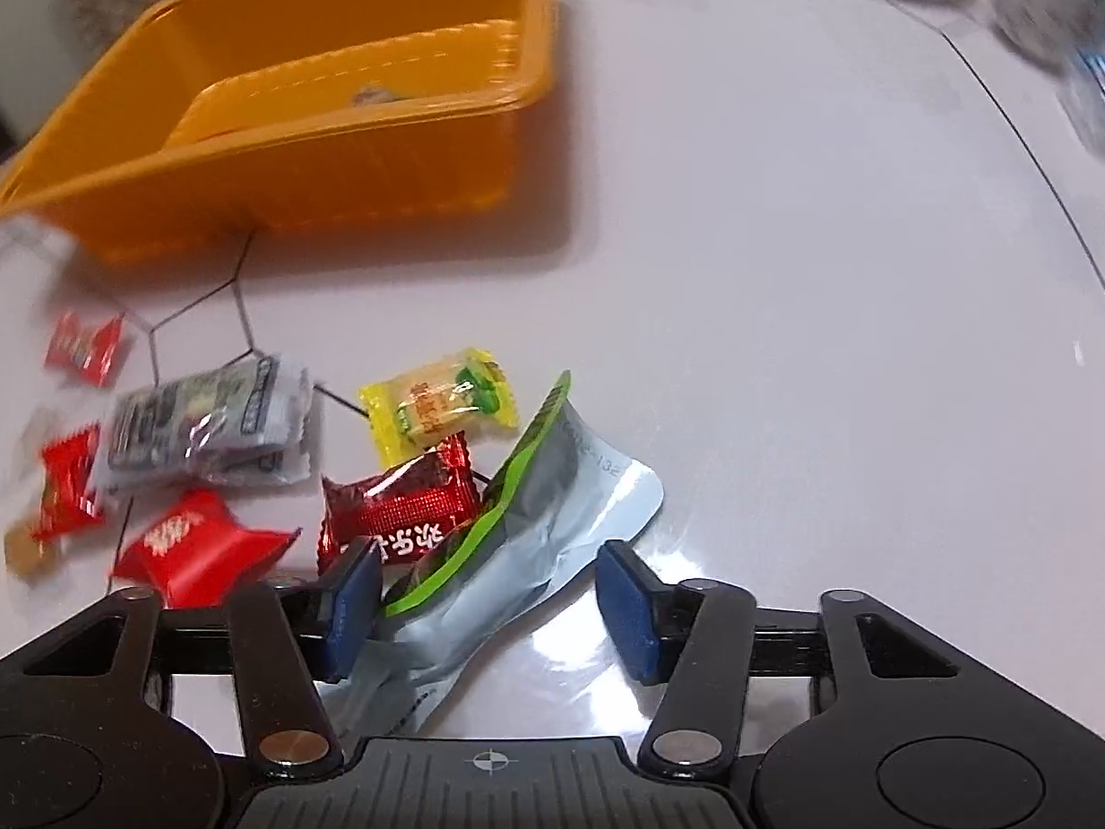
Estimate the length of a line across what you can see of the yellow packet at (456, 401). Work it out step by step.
True span ~ 4.6 cm
Opposite edges: (371, 429), (509, 384)
Span in the image = sqrt((509 - 371)**2 + (429 - 384)**2) = 145 px
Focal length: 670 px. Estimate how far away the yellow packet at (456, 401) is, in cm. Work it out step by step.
Depth = focal length * true span / span in the image = 670 * 4.6 / 145 = 21.3 cm
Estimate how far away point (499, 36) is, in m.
0.335
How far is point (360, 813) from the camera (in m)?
0.049
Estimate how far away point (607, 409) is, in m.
0.205
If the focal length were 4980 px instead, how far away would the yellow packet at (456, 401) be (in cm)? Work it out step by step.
Depth = focal length * true span / span in the image = 4980 * 4.6 / 145 = 158.0 cm
